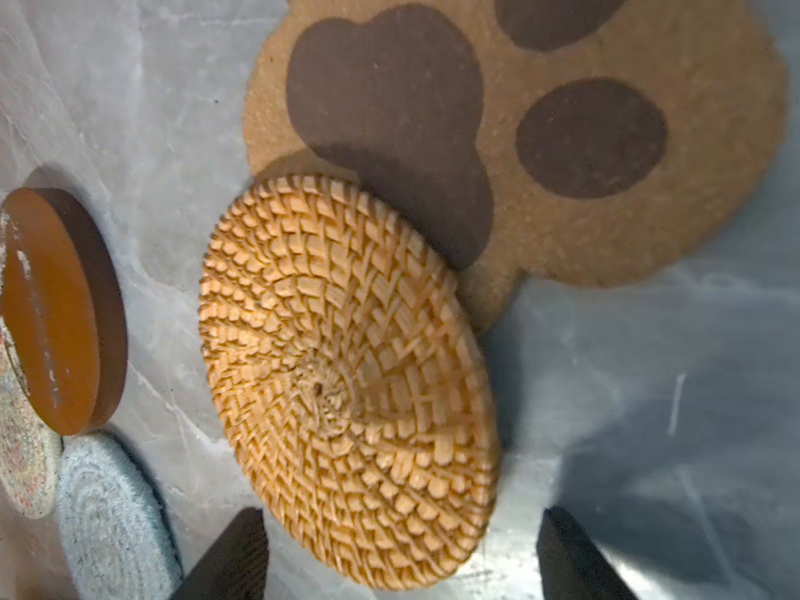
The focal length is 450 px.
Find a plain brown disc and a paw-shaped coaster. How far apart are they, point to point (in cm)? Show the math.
Plain brown disc: pixel (61, 316), depth ≈ 19.7 cm
Paw-shaped coaster: pixel (520, 59), depth ≈ 8.6 cm
Offset in the image plane ≈ 18.2 cm
Depth offset = 19.7 - 8.6 = 11.1 cm
Distance = √(offset in the image plane² + depth offset²) = √(18.2² + 11.1²) = 21.3 cm
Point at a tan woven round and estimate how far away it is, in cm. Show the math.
Pixel: (346, 372)
Edges: (280, 178), (418, 587)
Size in pixels = √((418 - 280)² + (587 - 178)²) = 432 px
Real size ≈ 10.2 cm
Depth = focal length × real size / size in pixels = 450 × 10.2 / 432 = 10.6 cm
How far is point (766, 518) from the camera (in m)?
0.080
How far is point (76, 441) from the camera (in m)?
0.220
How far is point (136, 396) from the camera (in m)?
0.195
